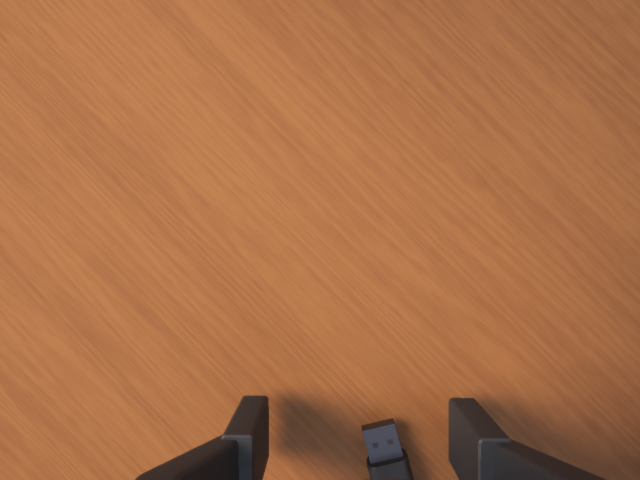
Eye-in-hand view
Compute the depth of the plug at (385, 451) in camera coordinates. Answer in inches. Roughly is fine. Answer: 5 inches
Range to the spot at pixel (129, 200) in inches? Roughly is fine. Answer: 5 inches
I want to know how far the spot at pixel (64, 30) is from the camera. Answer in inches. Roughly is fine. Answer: 5 inches
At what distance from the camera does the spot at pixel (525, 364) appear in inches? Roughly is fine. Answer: 5 inches
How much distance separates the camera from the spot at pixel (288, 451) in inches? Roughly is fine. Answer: 5 inches
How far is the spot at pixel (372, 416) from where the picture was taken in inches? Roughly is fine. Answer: 5 inches
